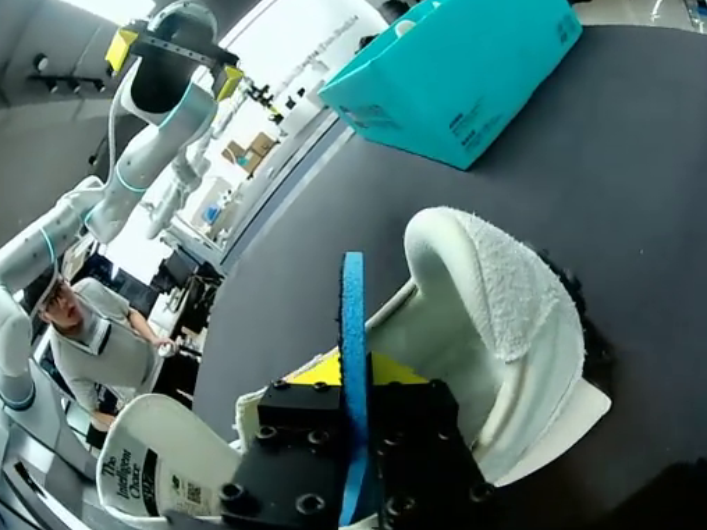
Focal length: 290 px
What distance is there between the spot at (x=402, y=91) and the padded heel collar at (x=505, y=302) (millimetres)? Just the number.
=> 214
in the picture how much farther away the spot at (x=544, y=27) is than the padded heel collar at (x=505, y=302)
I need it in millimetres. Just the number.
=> 128
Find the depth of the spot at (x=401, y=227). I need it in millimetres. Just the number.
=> 298
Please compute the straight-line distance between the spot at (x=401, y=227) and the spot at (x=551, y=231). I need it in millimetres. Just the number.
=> 161
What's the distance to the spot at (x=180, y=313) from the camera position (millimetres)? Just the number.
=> 1732
